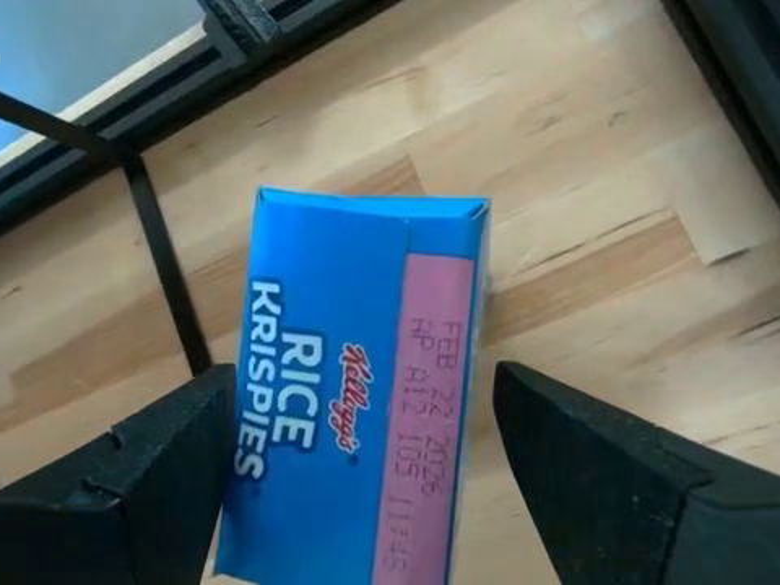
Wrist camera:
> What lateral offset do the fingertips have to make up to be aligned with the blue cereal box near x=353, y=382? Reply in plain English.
The horizontal offset in the image from the tool tip to the blue cereal box is 0.2in to the left.
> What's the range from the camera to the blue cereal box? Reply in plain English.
The blue cereal box is at a depth of 3.3in.
